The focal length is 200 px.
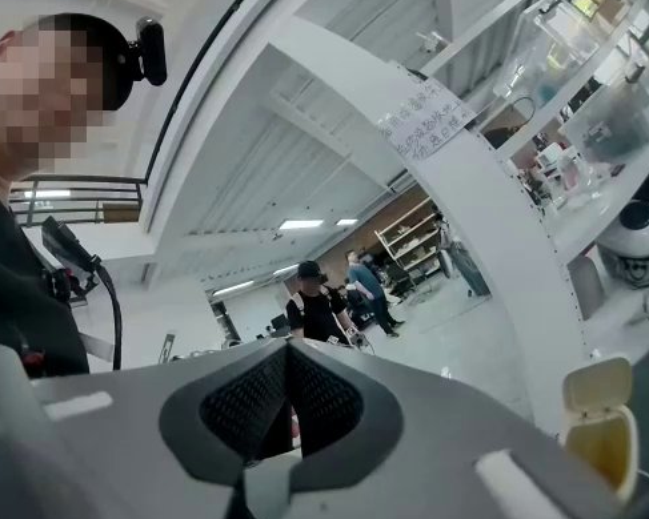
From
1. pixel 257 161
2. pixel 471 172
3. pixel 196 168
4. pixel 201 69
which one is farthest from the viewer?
pixel 257 161

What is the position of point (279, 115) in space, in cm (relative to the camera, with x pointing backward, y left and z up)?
(-149.4, 36.4, 127.6)

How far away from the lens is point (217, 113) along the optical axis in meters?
1.038

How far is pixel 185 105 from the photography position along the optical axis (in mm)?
1041

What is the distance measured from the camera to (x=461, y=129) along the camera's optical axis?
0.548m

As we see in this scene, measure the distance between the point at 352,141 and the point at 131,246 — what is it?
3283 millimetres

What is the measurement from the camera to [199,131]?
1.143 meters

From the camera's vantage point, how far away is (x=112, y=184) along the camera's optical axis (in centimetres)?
181.7

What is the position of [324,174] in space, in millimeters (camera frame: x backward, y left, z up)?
(-3117, -24, 1369)

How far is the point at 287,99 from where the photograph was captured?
5.020 feet

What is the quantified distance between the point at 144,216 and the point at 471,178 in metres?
2.740

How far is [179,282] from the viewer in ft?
10.397

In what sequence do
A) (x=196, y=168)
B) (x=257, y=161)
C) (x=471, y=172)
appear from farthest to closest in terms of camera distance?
(x=257, y=161)
(x=196, y=168)
(x=471, y=172)

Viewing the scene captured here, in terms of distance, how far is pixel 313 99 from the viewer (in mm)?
1685

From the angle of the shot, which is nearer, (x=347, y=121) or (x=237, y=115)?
(x=237, y=115)

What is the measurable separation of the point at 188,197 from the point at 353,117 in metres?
2.198

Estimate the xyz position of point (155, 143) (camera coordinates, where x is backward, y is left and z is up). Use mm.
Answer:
(-1921, 2295, 1615)

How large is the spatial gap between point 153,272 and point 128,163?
5.539ft

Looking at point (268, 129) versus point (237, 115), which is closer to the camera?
point (237, 115)

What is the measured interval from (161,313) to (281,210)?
9.024ft

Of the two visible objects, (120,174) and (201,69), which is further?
(120,174)

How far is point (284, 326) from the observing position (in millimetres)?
5250

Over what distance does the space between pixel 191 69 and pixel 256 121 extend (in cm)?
109.6
